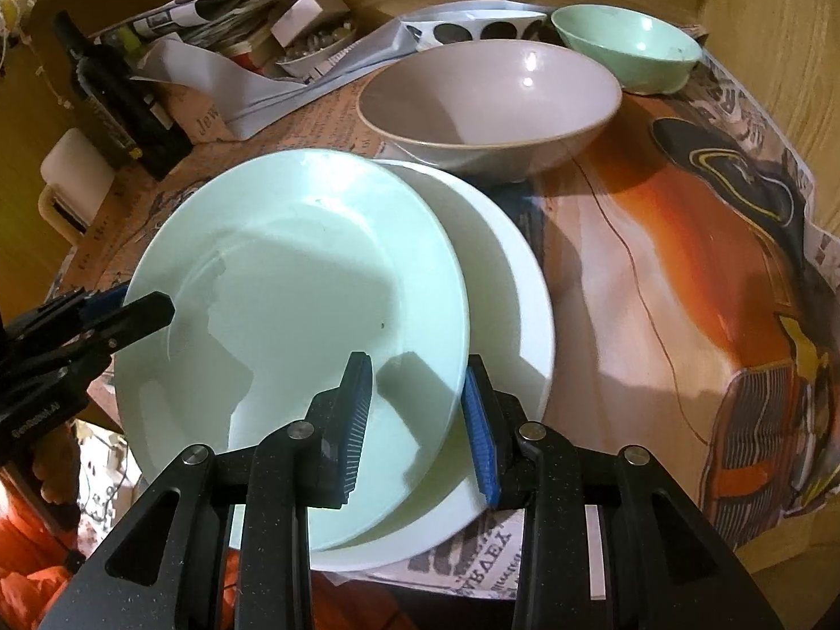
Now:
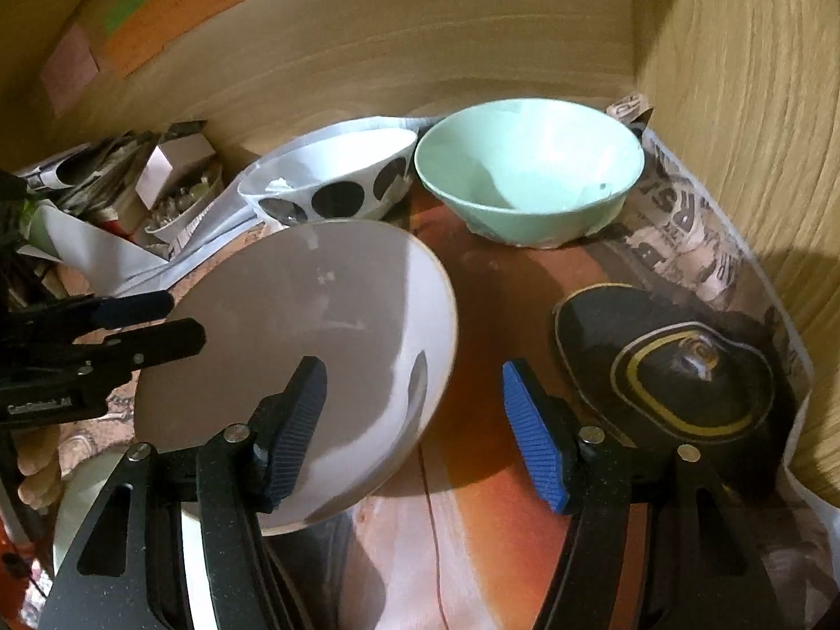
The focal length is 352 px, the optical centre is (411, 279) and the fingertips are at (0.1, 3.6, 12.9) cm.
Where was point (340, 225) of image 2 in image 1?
[508, 42]
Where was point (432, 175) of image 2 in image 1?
[566, 29]
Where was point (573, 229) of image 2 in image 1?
[659, 79]
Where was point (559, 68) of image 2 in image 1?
out of view
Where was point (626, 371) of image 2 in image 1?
[699, 159]
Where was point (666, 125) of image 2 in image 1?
[717, 45]
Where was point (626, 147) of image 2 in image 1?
[691, 46]
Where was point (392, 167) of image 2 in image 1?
[535, 24]
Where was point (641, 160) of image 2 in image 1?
[700, 55]
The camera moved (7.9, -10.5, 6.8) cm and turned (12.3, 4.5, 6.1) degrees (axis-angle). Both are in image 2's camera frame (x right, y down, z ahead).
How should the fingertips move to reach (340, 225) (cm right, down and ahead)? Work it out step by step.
Same point in image 1: (508, 42)
Lens distortion: too large to triangulate
Estimated depth ≈ 17.6 cm
Right of the camera = (x - centre x) × depth / focal length = (340 - 411) × 17.6 / 352 = -3.6 cm
Down from the camera = (y - centre y) × depth / focal length = (225 - 279) × 17.6 / 352 = -2.7 cm
Offset = (right, down, depth) - fingertips = (-3.6, -2.7, 17.6) - (0.1, 3.6, 12.9) = (-3.7, -6.3, 4.7) cm
Between the fingers? no
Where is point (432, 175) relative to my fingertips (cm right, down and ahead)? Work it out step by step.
Same point in image 1: (566, 29)
Lens distortion: too large to triangulate
Estimated depth ≈ 20.6 cm
Right of the camera ≈ 1.3 cm
Down from the camera ≈ -6.3 cm
Offset = (right, down, depth) - fingertips = (1.3, -6.3, 20.6) - (0.1, 3.6, 12.9) = (1.2, -9.9, 7.7) cm
Between the fingers? no
